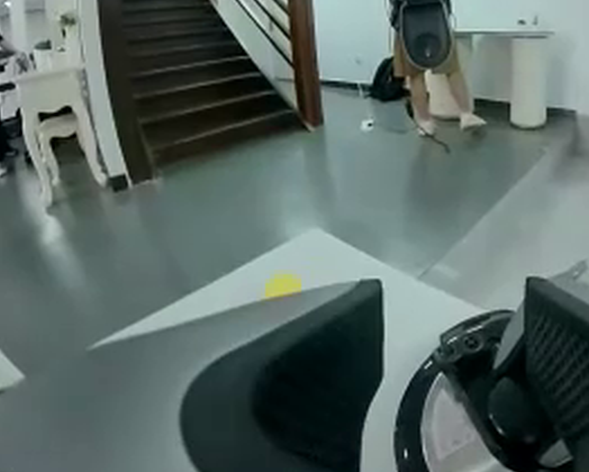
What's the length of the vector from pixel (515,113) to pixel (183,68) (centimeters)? 280.3 cm
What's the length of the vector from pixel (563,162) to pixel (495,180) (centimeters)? 91.9 cm
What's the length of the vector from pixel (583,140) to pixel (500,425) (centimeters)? 283.0 cm
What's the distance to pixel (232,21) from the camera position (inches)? 135.3 in
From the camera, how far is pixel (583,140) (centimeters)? 195.0 cm
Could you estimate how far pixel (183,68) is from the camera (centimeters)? 284.1 cm
